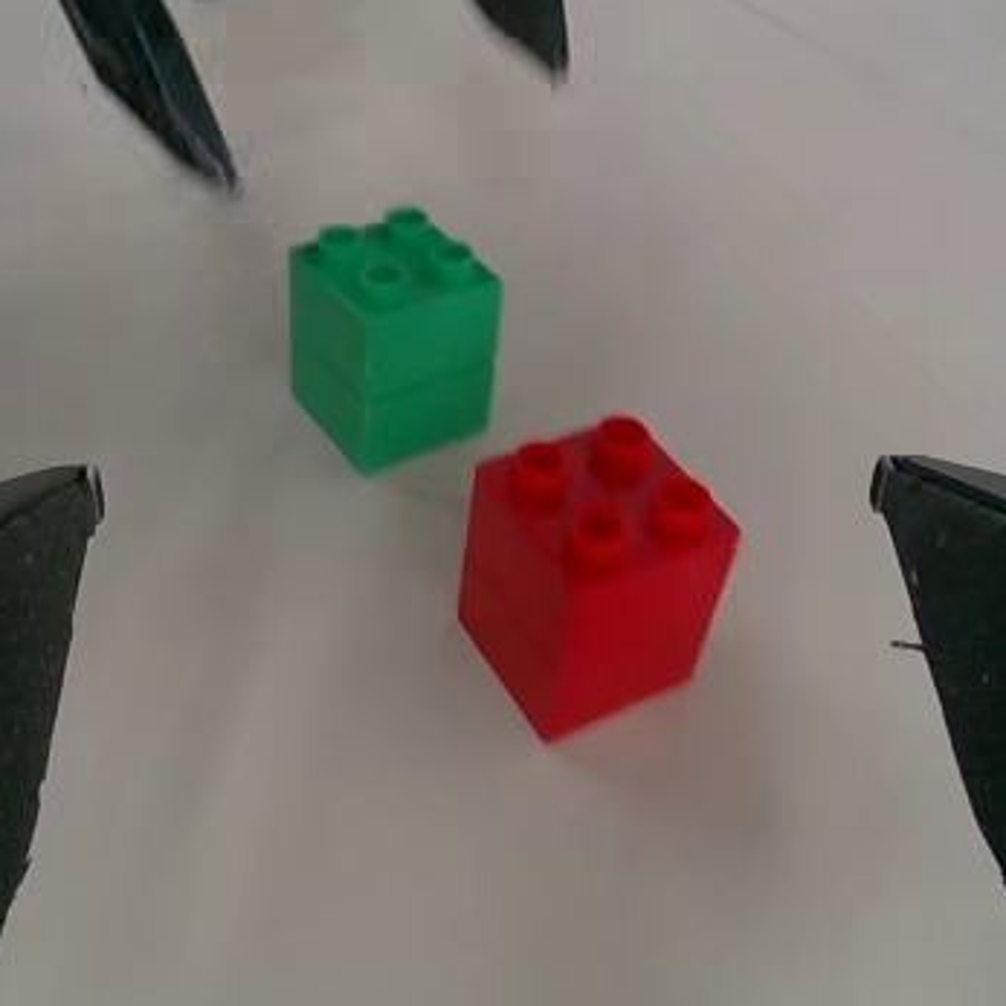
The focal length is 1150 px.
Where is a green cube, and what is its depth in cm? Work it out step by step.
Pixel: (395, 305)
Opposite edges: (295, 326), (497, 276)
Apparent span = sqrt((497 - 295)**2 + (326 - 276)**2) = 208 px
True span ~ 4.3 cm
Depth = focal length * true span / apparent span = 1150 * 4.3 / 208 = 23.8 cm
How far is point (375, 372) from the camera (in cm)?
22.4
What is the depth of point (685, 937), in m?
0.167
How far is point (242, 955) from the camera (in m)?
0.161
